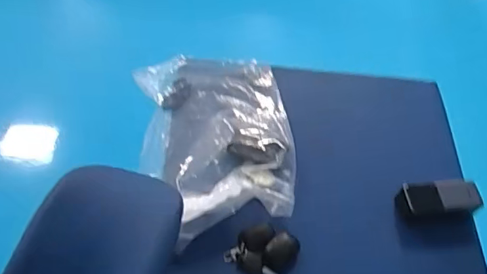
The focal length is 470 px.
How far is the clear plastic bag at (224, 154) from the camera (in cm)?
82.7
